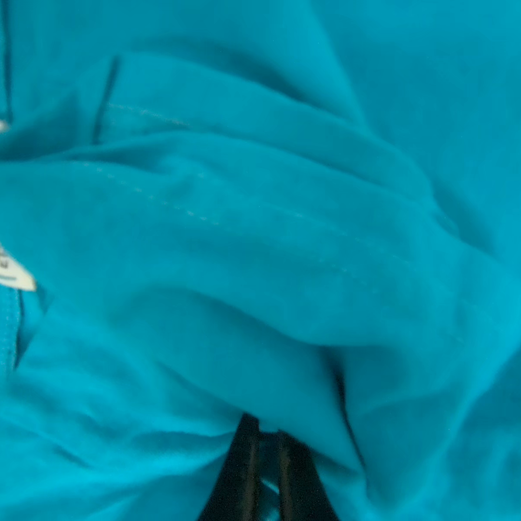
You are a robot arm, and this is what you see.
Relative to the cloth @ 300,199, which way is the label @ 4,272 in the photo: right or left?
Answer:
left
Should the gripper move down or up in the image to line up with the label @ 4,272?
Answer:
up
